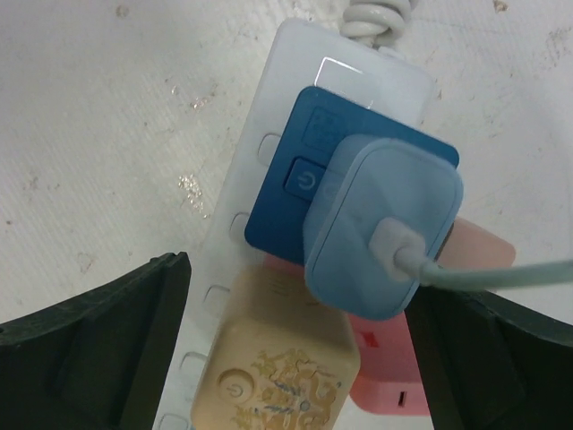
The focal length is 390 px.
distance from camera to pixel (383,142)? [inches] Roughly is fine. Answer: About 3 in.
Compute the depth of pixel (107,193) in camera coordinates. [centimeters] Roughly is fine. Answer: About 23 cm.
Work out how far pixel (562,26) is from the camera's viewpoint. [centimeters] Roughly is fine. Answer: About 20 cm.
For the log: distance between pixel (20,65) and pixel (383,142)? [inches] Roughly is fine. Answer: About 9 in.
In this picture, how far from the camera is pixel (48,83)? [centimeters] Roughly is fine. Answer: About 22 cm.
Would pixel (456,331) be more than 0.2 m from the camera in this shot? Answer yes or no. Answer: No.
